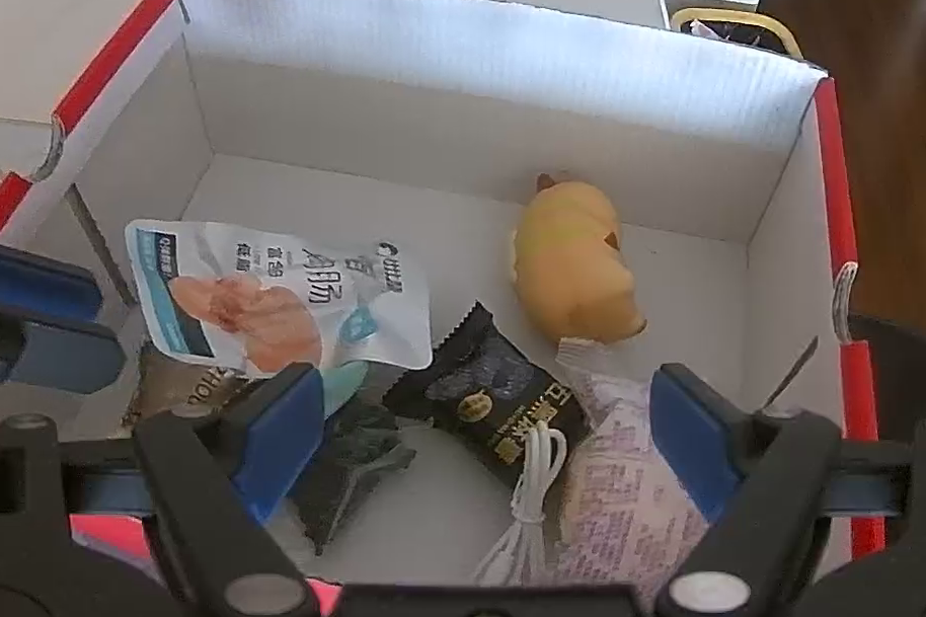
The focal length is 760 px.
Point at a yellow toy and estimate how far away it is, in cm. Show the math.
Location: (579, 270)
Endpoints: (513, 277), (620, 250)
Apparent span = sqrt((620 - 513)^2 + (277 - 250)^2) = 110 px
Real span ≈ 4.2 cm
Distance from the camera = focal length * real span / apparent span = 760 * 4.2 / 110 = 29.0 cm
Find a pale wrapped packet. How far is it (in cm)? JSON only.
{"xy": [619, 492], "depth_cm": 21.9}
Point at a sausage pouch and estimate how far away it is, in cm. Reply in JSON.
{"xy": [285, 290], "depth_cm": 25.6}
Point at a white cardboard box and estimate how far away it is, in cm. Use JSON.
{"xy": [487, 26], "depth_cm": 28.7}
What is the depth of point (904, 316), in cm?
121.8
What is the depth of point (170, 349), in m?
0.216
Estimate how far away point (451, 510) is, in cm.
25.5
